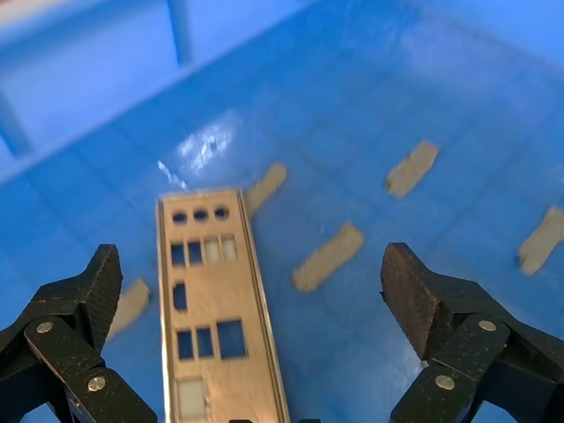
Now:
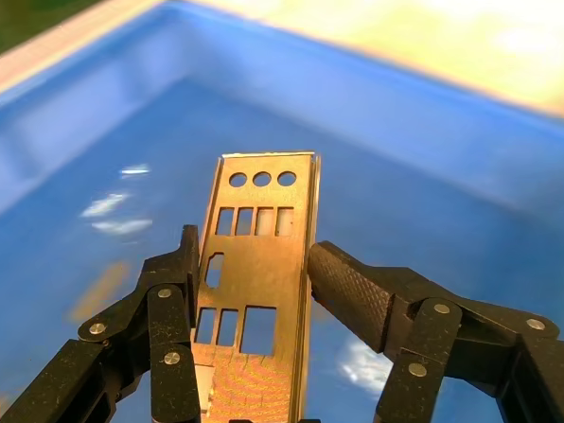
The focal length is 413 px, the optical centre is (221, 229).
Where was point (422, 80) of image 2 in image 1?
out of view
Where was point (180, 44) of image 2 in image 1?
out of view
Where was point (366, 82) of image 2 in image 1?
out of view
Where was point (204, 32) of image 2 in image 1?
out of view
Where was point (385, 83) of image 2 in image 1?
out of view
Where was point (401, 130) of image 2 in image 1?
out of view
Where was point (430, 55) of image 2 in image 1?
out of view
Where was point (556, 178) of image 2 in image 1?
out of view
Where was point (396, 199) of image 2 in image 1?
out of view
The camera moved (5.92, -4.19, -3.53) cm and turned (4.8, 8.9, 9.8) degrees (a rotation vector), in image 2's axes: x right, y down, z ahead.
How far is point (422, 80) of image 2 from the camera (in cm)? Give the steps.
Match in image 1: out of view, so can't triangulate
Depth ≈ 29.4 cm
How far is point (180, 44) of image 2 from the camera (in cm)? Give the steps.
Match in image 1: out of view, so can't triangulate
Depth ≈ 37.8 cm
